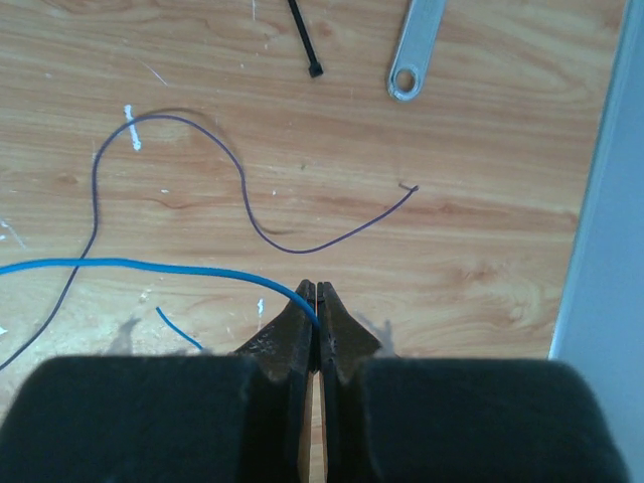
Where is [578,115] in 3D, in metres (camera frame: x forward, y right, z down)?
(0.335, 0.224, -0.107)

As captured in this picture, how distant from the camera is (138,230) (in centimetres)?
24.5

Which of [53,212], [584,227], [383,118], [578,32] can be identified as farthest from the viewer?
[584,227]

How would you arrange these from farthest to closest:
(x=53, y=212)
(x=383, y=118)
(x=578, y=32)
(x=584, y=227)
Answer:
1. (x=584, y=227)
2. (x=578, y=32)
3. (x=383, y=118)
4. (x=53, y=212)

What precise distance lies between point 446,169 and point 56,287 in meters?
0.28

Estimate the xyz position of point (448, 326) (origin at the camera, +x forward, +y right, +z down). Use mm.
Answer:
(339, 112, 76)

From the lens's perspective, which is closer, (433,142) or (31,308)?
(31,308)

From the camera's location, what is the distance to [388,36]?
0.880ft

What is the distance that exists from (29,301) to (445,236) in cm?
29.3

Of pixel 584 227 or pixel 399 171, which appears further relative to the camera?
pixel 584 227

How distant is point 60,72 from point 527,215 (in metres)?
0.36

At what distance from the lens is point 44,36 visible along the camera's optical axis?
0.21 metres

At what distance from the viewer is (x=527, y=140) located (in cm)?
32.4

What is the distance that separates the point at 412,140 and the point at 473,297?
5.88 inches

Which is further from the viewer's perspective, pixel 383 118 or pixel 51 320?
pixel 383 118

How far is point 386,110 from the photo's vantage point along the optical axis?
11.00 inches

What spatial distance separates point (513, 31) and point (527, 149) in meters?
0.09

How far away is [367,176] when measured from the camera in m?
0.29

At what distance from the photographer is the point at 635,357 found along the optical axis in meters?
0.38

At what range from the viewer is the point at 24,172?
21.9cm

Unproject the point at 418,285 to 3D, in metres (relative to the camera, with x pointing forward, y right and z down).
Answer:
(0.320, 0.081, 0.038)

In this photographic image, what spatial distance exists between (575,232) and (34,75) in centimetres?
43.1

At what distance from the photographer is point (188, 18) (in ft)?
0.75
